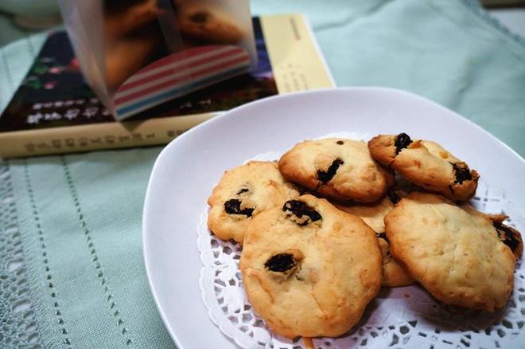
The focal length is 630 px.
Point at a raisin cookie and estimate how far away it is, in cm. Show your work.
Pixel: (310, 268)
Opposite edges: (251, 221), (363, 309)
Span in pixels = sqrt((363 - 251)**2 + (309 - 221)**2) = 142 px
Real span ~ 6.0 cm
Distance = focal length * real span / span in pixels = 630 * 6.0 / 142 = 26.6 cm
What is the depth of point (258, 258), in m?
0.272
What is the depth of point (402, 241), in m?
0.272
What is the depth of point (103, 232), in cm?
34.6
